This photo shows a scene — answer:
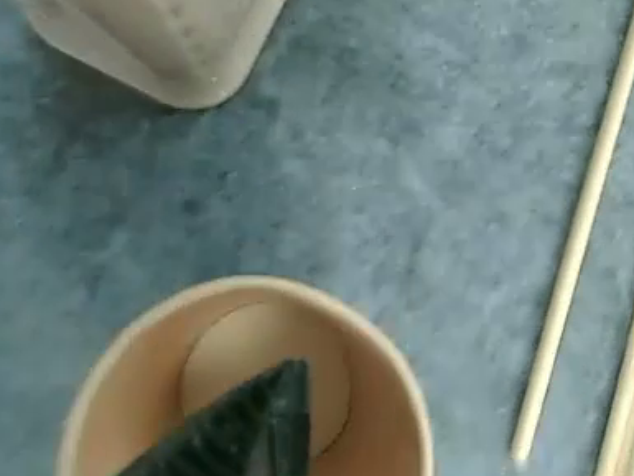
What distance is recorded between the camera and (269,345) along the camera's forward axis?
0.241 metres

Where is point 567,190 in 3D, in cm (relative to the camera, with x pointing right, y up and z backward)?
(8.4, 1.6, -24.5)

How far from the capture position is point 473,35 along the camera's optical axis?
0.825ft

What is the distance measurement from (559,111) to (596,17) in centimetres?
3.5

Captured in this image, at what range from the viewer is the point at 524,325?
0.241 m

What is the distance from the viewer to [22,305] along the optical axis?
24.6 centimetres

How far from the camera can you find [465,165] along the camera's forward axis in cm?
24.8

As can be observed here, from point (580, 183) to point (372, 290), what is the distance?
3.10 inches

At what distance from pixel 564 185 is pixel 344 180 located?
74 mm

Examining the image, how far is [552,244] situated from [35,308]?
170mm

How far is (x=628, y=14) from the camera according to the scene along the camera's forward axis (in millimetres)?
250

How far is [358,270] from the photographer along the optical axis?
24.5 centimetres

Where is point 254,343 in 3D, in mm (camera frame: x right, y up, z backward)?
(-20, -34, -240)

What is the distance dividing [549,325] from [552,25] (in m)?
0.102

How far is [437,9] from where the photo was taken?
25.3 centimetres

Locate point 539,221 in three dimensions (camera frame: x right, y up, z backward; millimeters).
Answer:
(74, 6, -245)

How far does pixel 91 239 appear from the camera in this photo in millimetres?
248
